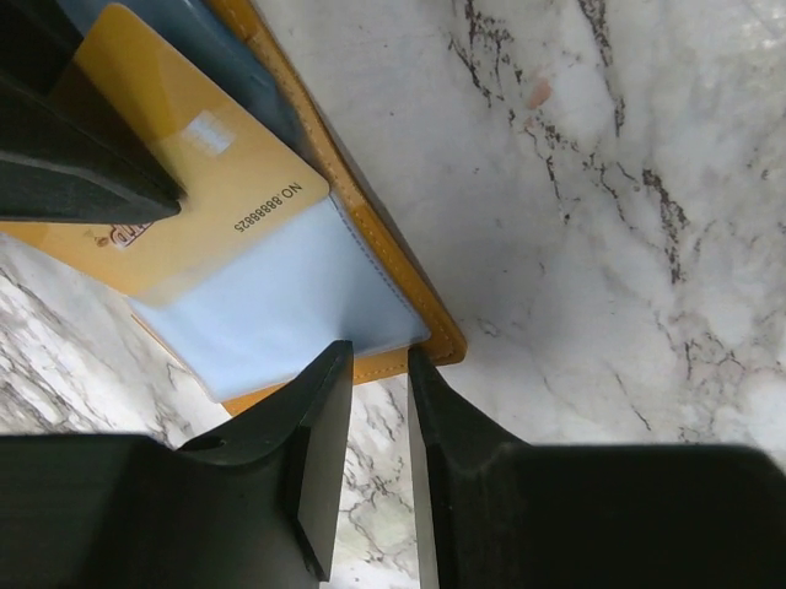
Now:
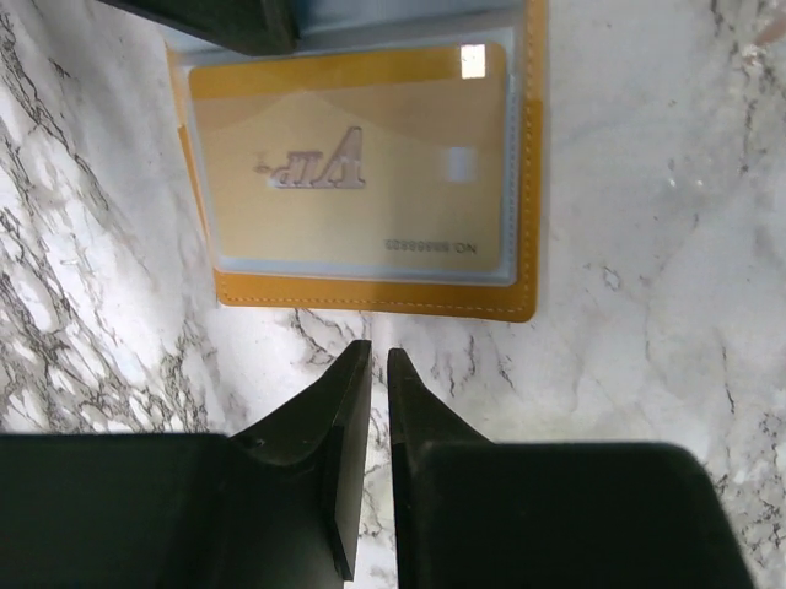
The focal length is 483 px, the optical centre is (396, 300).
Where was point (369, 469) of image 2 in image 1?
[350, 506]
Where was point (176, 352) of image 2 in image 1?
[159, 428]
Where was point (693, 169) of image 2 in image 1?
[520, 224]
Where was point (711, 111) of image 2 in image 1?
[514, 171]
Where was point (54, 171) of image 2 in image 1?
[8, 299]
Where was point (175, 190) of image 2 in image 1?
[103, 302]
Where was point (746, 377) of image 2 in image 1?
[648, 397]
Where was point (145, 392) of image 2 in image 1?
hidden
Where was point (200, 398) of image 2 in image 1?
hidden
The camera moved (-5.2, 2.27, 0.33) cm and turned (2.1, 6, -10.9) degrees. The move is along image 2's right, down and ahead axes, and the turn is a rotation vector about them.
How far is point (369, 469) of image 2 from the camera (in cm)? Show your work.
Same point in image 1: (350, 506)
Lens distortion: small
Corrected for the turn = (350, 506) rotated by (-2.1, -6, 10.9) degrees = (256, 514)
Shift in x = 256 - 369 = -113 px
Pixels from centre = 256 - 396 = -140 px
Depth = (focal length * move right - pixels from centre * move ahead) / shift = (483 * (-5.2) - (-140) * 0.33) / (-113) = (-2511.6 - (-46.2)) / (-113) = -2465.4 / (-113) = 21.8 cm
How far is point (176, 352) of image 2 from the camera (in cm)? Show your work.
Same point in image 1: (159, 428)
Lens distortion: small
Corrected for the turn = (159, 428) rotated by (-2.1, -6, 10.9) degrees = (67, 400)
Shift in x = 67 - 176 = -109 px
Pixels from centre = 67 - 396 = -329 px
Depth = (focal length * move right - pixels from centre * move ahead) / shift = (483 * (-5.2) - (-329) * 0.33) / (-109) = (-2511.6 - (-108.57)) / (-109) = -2403.03 / (-109) = 22.0 cm
